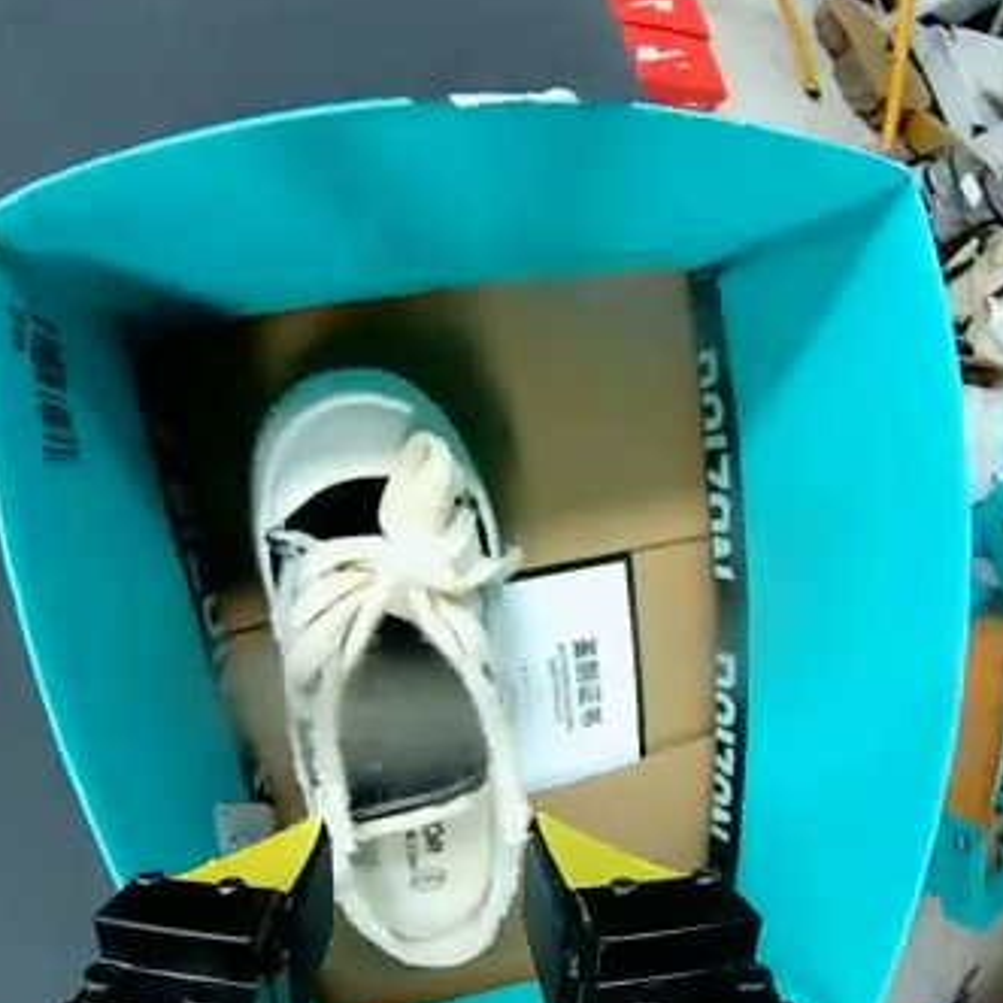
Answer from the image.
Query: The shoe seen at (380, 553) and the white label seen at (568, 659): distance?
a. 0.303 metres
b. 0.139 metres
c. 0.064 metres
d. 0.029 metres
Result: b. 0.139 metres
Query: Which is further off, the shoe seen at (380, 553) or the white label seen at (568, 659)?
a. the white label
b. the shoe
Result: a. the white label
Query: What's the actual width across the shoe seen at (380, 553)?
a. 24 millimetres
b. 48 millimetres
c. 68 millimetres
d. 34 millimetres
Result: c. 68 millimetres
